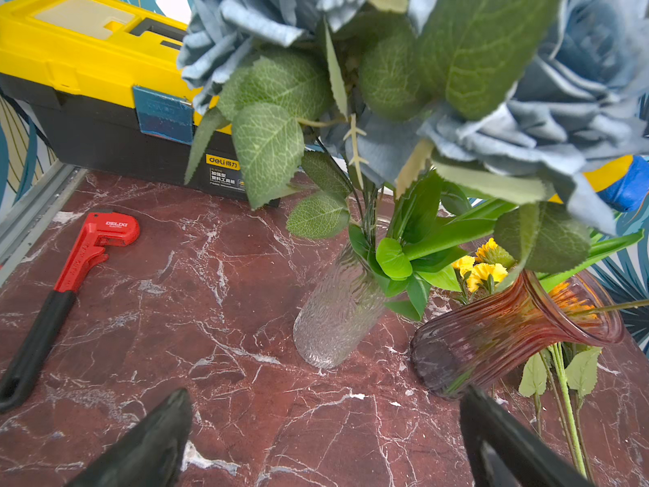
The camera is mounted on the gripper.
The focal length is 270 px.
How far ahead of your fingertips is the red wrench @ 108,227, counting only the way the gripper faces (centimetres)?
26.2 centimetres ahead.
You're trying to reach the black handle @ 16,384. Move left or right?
From what I can see, left.
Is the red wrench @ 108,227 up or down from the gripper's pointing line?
Shift down.
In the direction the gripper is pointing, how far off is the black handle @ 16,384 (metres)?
0.107 metres.
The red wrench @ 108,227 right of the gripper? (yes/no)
No.
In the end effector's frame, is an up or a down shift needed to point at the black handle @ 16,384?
Shift down.
